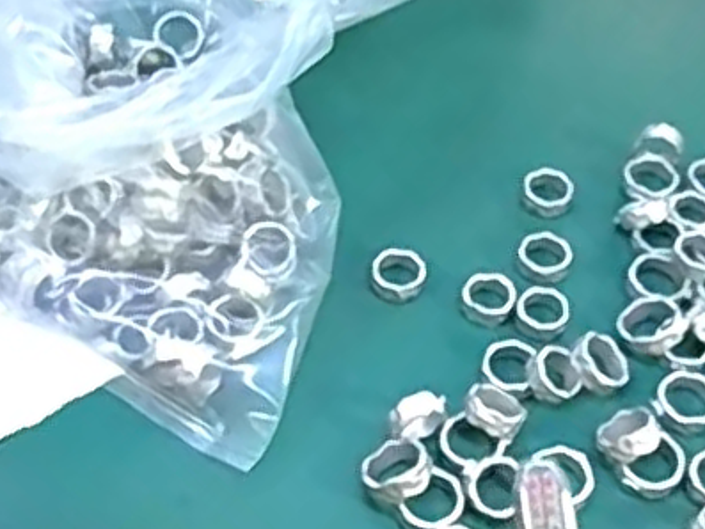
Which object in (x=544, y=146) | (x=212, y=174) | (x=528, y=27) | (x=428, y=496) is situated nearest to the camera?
(x=428, y=496)

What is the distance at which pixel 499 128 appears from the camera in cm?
46.8

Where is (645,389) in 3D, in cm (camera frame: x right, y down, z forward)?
(10.7, 4.6, 37.9)

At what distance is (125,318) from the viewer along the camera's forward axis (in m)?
0.387

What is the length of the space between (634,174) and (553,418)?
12.9cm

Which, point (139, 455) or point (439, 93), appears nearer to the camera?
point (139, 455)

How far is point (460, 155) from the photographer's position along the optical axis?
45.3 centimetres

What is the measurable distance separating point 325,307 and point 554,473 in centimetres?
19.1

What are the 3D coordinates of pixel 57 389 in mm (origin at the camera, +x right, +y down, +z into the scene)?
(-104, 44, 377)

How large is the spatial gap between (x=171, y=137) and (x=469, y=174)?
13.5 cm

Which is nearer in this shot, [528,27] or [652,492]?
[652,492]

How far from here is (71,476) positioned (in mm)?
358

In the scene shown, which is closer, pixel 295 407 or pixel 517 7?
pixel 295 407

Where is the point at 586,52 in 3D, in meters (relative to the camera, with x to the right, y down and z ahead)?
(0.113, -0.102, 0.504)

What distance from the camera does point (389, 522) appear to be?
345 millimetres

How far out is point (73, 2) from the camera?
0.445 meters

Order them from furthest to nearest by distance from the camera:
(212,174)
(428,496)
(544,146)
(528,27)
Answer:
(528,27), (544,146), (212,174), (428,496)

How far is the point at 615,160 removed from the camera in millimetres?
454

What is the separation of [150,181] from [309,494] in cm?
12.8

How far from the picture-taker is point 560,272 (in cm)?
41.0

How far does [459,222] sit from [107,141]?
146 millimetres

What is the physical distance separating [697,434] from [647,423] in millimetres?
29

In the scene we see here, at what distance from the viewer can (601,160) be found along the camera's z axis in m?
0.458
